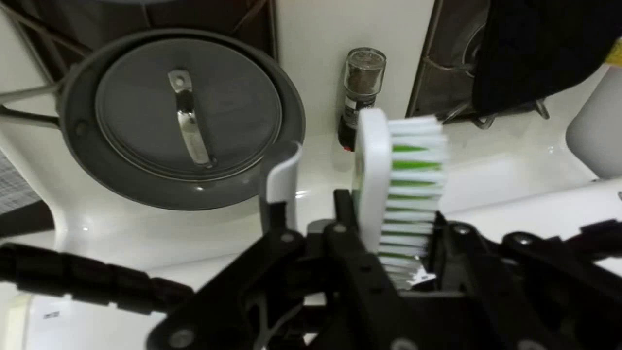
- What is the range offset of the white brush seen at (376,179) behind the point at (417,317)? (Unit: metres)
- 0.052 meters
- Estimate the distance from the camera to the point at (501,173). (Unit: metres)
- 0.604 meters
- Quick one: the point at (25,315) or the point at (174,47), which is farther out from the camera?
- the point at (25,315)
- How far back from the lens is the point at (391,86)? (Unit: metres)
- 0.442 meters
